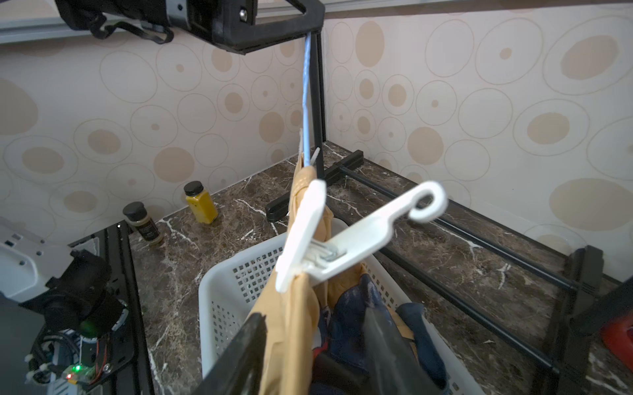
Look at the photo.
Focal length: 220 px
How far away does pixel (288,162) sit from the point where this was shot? 80.9 cm
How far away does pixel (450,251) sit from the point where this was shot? 48.2 cm
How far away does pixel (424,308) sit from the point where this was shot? 39.6 cm
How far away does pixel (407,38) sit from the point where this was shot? 55.0 cm
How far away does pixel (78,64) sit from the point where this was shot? 45.8 cm
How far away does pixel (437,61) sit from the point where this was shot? 52.2 cm
